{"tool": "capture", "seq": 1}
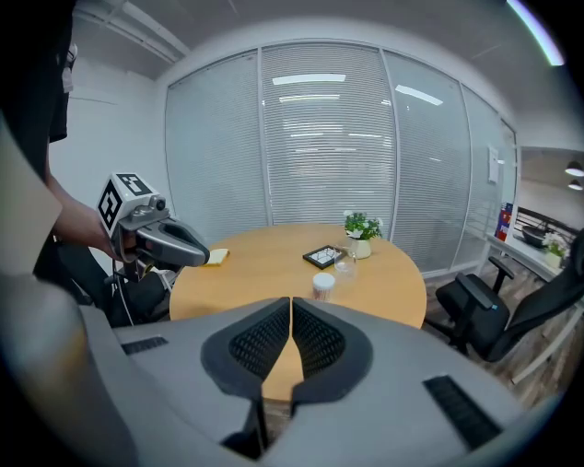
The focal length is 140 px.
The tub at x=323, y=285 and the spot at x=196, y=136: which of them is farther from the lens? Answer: The spot at x=196, y=136.
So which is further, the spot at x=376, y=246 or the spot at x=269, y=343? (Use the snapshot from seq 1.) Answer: The spot at x=376, y=246.
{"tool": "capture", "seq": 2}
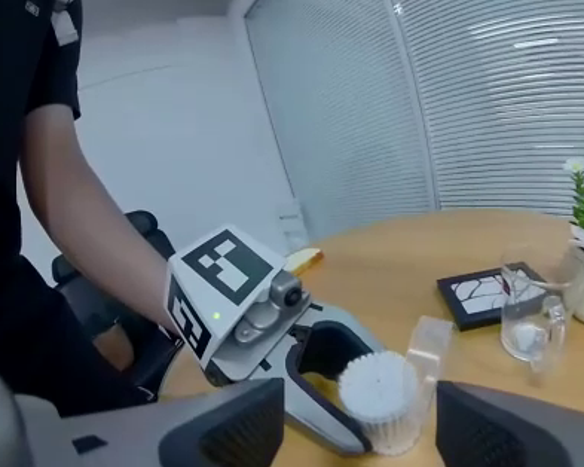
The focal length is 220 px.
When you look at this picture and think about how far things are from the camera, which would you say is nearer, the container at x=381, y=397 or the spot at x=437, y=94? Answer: The container at x=381, y=397.
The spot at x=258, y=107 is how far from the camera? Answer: ~66.5 inches.
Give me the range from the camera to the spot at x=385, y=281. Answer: ~15.0 inches.
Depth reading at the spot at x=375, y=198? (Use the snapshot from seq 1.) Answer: ~42.2 inches.
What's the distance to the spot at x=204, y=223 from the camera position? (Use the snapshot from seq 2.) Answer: ~62.6 inches.
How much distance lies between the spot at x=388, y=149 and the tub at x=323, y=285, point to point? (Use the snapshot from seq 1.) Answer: ~49.4 inches.
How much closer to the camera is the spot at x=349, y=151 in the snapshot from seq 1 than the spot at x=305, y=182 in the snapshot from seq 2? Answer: 26.0 inches.
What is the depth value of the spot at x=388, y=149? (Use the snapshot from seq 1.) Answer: ~36.0 inches.
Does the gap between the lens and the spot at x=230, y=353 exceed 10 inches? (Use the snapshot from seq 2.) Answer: No.
